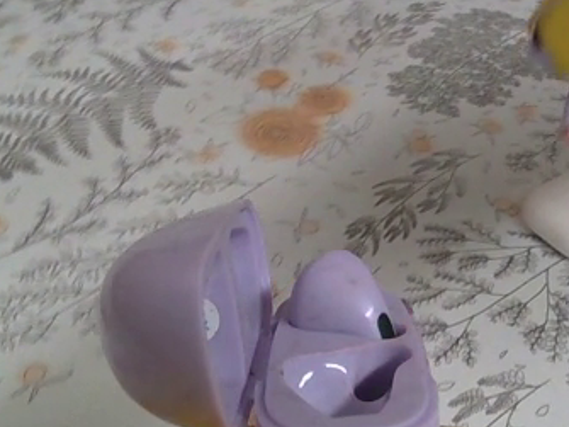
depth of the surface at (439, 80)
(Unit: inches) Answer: 16.3in
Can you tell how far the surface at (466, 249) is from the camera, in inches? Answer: 11.9in
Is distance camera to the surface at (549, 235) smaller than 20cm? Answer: no
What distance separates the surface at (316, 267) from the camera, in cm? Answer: 9.1cm
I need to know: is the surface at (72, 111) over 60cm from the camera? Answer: no
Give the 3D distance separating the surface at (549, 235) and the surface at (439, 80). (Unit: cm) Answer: 15.2cm
